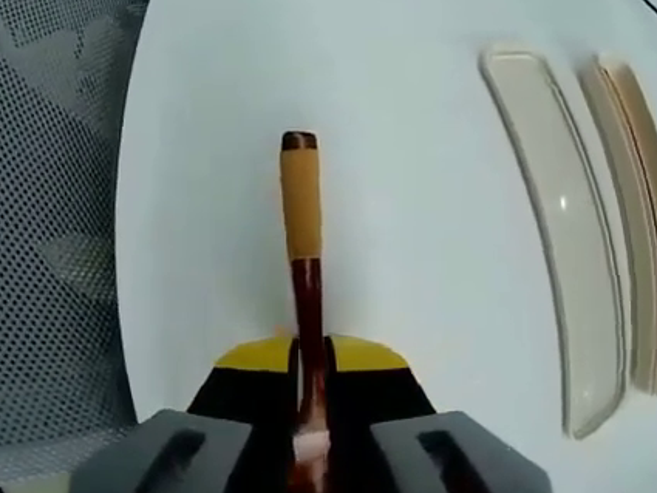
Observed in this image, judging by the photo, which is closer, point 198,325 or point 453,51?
point 198,325

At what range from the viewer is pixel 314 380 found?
11.9 cm

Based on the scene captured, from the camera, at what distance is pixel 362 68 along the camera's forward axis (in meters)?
0.15

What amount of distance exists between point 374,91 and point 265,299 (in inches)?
4.30

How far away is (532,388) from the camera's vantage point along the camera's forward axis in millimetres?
134

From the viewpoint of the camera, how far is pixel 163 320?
12.9cm

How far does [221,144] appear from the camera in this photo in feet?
0.46

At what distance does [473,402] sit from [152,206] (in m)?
0.18

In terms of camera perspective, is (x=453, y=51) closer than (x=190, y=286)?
No

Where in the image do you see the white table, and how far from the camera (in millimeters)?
[413, 17], 153 millimeters

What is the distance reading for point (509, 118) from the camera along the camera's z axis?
148mm

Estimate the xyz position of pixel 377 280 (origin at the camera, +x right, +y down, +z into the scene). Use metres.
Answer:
(0.021, 0.014, 0.136)

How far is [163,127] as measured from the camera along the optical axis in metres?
0.14

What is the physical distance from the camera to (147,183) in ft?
0.44

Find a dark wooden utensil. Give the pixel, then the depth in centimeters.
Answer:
[302, 278], 12.7 centimeters

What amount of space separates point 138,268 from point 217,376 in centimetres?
7.8

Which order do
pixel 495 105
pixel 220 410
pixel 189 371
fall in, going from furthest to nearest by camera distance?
pixel 495 105, pixel 189 371, pixel 220 410

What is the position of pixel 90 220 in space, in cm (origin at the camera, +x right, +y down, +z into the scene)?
(-12.8, -0.9, 14.3)

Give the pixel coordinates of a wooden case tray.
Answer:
[653,217]

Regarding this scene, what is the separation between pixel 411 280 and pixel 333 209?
0.150 feet
